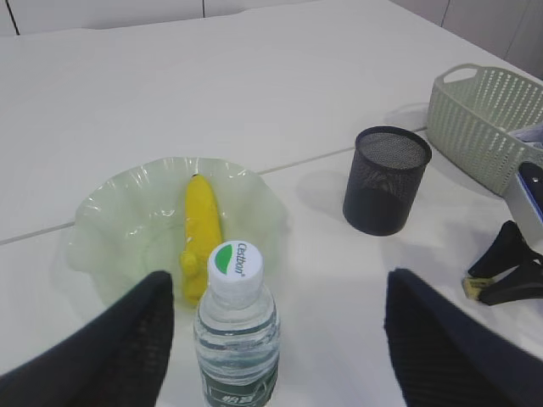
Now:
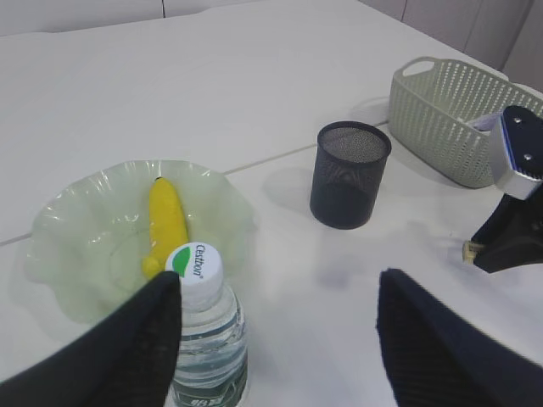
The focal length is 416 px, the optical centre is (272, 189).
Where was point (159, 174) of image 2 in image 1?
[196, 171]
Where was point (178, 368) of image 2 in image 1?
[213, 363]
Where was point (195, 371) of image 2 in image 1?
[228, 368]
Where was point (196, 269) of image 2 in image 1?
[238, 267]
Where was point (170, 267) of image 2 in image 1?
[212, 263]
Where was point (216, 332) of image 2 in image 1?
[252, 331]
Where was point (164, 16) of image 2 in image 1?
[203, 16]
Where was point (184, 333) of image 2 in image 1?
[220, 328]
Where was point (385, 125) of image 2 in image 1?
[423, 131]
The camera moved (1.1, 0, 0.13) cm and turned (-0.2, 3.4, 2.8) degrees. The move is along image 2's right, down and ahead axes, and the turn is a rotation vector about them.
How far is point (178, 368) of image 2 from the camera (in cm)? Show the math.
Match in image 1: (213, 363)
Lens distortion: small
With the camera's turn undone = (213, 363) rotated by (0.2, -3.4, -2.8) degrees = (196, 366)
Parallax in x = 196 - 178 = 18 px
Pixels from centre = 196 - 272 = -76 px
Depth = (focal length · move right - pixels from centre · move ahead) / parallax = (416 · 1.1 - (-76) · 0.13) / 18 = (457.6 - (-9.88)) / 18 = 467.48 / 18 = 26.0 cm
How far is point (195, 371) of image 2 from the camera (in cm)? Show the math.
Match in image 1: (228, 368)
Lens distortion: small
With the camera's turn undone = (228, 368) rotated by (0.2, -3.4, -2.8) degrees = (212, 370)
Parallax in x = 212 - 195 = 17 px
Pixels from centre = 212 - 272 = -60 px
Depth = (focal length · move right - pixels from centre · move ahead) / parallax = (416 · 1.1 - (-60) · 0.13) / 17 = (457.6 - (-7.8)) / 17 = 465.4 / 17 = 27.4 cm
